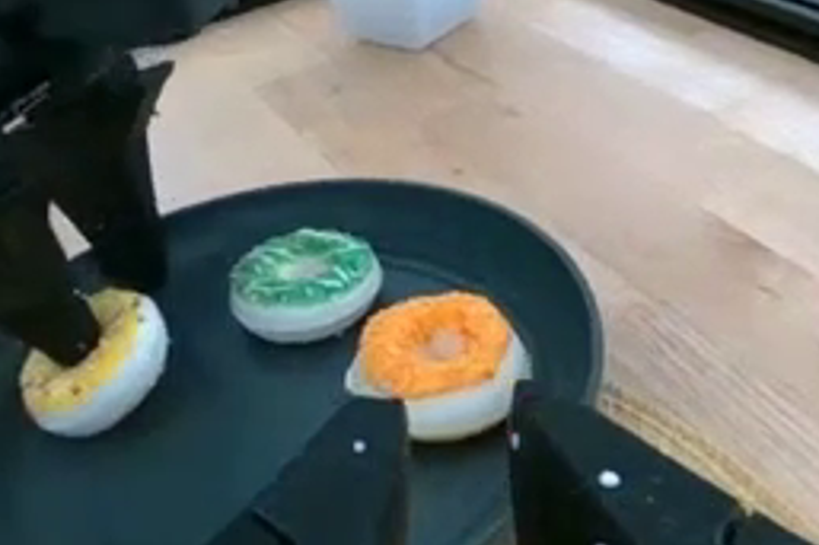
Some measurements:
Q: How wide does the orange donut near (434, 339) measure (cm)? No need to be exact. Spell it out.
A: Four centimetres.
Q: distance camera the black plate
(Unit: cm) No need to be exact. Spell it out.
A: Twenty-seven centimetres.
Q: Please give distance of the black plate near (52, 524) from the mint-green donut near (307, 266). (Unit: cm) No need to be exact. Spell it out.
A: Eleven centimetres.
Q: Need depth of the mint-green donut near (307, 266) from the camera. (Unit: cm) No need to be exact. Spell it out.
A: Thirty-three centimetres.
